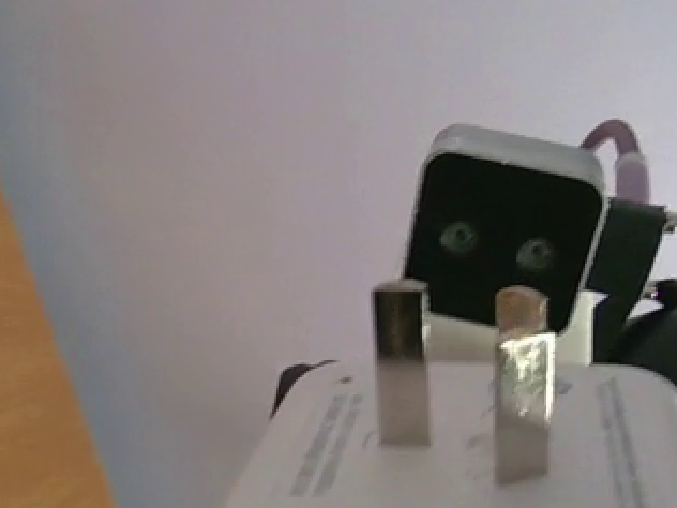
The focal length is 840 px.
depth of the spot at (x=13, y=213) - 33.0 inches
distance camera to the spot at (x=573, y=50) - 30.0 inches
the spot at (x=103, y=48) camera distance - 32.7 inches
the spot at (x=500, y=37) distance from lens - 30.4 inches
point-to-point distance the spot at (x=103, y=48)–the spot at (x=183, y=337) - 11.3 inches
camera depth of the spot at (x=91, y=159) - 32.6 inches
